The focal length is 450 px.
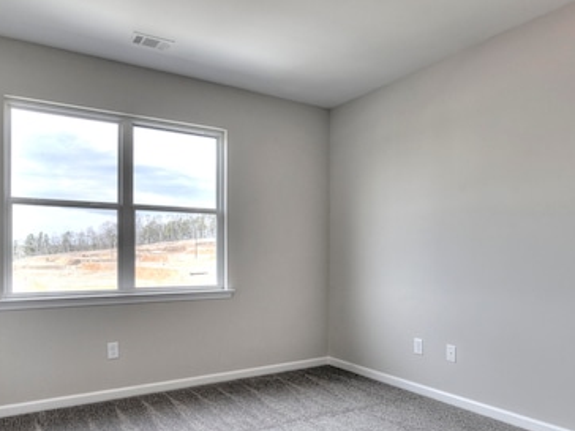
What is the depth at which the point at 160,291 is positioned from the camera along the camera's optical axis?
3.67 metres

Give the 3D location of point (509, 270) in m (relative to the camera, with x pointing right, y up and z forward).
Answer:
(1.51, -0.39, 3.21)

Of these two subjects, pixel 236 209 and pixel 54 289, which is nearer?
pixel 54 289

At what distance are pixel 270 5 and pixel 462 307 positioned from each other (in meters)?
2.50

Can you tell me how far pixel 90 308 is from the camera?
3.31 metres

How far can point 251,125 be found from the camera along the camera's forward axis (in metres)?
4.34

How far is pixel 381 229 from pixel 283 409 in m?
1.83

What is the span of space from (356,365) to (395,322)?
2.22ft

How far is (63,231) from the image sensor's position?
10.9ft

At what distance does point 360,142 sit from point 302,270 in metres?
1.36

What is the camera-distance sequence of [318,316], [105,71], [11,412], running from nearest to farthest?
[11,412] → [105,71] → [318,316]

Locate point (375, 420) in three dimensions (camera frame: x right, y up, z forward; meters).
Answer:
(0.61, -1.44, 3.10)

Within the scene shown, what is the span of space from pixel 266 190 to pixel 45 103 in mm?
1992

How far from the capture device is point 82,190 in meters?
3.43

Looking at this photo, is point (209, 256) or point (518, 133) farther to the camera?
point (209, 256)

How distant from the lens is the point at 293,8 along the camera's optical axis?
298 centimetres

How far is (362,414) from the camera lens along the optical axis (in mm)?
3223

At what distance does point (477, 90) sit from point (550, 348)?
73.1 inches

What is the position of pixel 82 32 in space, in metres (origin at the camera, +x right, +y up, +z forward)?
(-1.41, 1.25, 3.16)

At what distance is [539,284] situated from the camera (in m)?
3.04

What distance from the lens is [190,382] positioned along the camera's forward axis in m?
3.74

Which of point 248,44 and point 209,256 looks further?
point 209,256

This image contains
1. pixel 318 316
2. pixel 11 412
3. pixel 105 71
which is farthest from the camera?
pixel 318 316
